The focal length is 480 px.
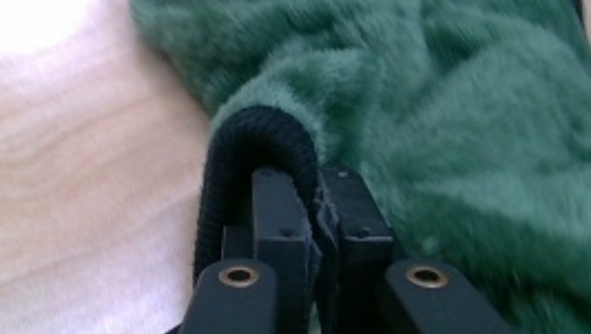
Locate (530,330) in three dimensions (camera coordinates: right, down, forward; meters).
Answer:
(0.049, 0.035, 0.103)

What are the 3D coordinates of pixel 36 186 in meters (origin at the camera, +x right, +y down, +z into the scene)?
(-0.065, 0.005, 0.114)

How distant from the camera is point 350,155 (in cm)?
11.5

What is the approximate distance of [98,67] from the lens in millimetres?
142

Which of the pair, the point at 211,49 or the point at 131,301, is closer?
the point at 131,301

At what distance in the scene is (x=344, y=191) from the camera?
9.1 cm

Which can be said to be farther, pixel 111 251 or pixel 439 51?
pixel 439 51

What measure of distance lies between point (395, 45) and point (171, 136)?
6.8cm

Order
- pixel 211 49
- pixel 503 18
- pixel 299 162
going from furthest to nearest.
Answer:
pixel 503 18
pixel 211 49
pixel 299 162

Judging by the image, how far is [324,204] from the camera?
0.088 m

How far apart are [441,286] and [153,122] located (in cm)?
9.6

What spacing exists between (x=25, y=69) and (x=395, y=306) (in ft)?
0.403

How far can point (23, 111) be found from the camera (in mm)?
125

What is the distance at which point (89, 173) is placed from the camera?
121 millimetres

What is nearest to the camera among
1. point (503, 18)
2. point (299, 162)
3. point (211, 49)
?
point (299, 162)

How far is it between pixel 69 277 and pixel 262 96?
6.0cm

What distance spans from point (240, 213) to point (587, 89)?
0.105m

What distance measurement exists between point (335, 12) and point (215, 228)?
7.2 centimetres

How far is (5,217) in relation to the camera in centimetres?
10.7

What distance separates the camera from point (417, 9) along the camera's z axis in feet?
0.485

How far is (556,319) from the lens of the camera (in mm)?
103

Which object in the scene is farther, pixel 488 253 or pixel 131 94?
pixel 131 94

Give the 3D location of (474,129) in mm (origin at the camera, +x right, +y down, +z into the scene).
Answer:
(47, -10, 132)
